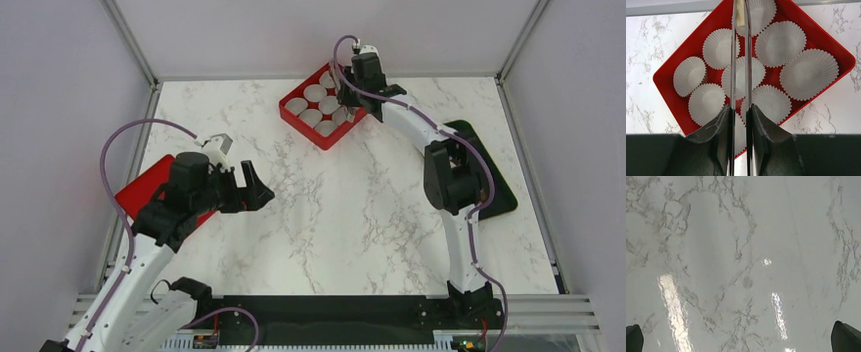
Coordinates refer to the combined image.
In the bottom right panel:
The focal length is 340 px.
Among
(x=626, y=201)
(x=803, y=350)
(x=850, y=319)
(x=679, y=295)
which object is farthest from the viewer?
(x=850, y=319)

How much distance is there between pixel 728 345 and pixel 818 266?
15.1 cm

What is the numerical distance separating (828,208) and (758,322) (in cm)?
17.1

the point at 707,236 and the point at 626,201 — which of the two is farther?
the point at 707,236

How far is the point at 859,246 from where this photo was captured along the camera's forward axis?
453 mm

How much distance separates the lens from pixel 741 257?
14.29 inches

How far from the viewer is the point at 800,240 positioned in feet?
1.323

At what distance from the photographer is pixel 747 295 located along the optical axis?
14.36 inches

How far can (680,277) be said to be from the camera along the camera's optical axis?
32.8cm

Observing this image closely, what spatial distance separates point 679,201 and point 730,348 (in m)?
0.160

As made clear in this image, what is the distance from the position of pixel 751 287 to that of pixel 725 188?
0.357 feet

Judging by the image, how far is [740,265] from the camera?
0.362 meters

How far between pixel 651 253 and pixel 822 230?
0.215 metres

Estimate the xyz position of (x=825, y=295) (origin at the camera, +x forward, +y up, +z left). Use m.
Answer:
(0.420, -0.039, -0.103)

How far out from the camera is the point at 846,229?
442 millimetres

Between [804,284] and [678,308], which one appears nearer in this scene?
[678,308]

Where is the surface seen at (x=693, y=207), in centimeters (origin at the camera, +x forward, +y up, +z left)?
(33.8, 5.6, 5.0)

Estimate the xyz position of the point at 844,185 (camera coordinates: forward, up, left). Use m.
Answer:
(0.442, 0.102, -0.130)

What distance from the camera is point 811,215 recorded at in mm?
413

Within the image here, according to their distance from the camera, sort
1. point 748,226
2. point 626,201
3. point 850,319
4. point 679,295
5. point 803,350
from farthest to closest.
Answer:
point 850,319 > point 803,350 > point 748,226 > point 679,295 > point 626,201

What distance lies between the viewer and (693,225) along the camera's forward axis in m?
0.337

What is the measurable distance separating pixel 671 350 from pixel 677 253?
0.312ft

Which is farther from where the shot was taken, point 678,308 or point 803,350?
point 803,350
